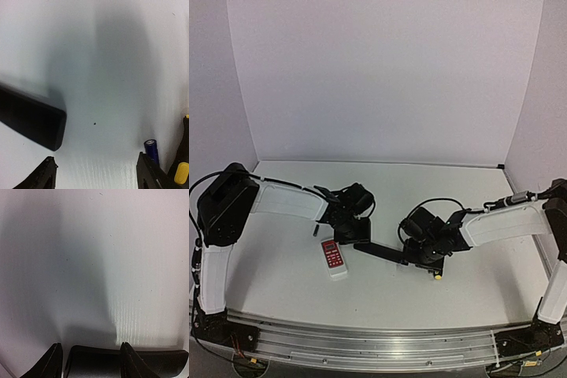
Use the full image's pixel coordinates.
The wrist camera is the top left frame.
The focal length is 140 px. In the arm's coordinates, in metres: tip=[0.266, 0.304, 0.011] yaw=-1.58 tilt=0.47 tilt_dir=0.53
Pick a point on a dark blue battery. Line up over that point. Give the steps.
Dark blue battery: pixel (151, 147)
Where the gripper would land: (100, 153)
Error right in the picture: about 0.041 m
Error up in the picture: about 0.011 m
Picture right, in the arm's axes = (cos(yaw), sin(yaw)) = (cos(-1.58), sin(-1.58)) = (-0.009, -1.000)
Picture up, in the arm's axes = (-sin(yaw), cos(yaw)) = (1.000, -0.009)
Move = error right * picture right + error up * picture up = 0.041 * (-0.009, -1.000) + 0.011 * (1.000, -0.009) = (0.011, -0.041) m
Goal = tip + move = (0.266, 0.304) + (0.011, -0.041) = (0.277, 0.263) m
Length of the move = sqrt(0.011^2 + (-0.041)^2) = 0.042 m
Lined up already (within 0.02 m)? 0.042 >= 0.02, so no
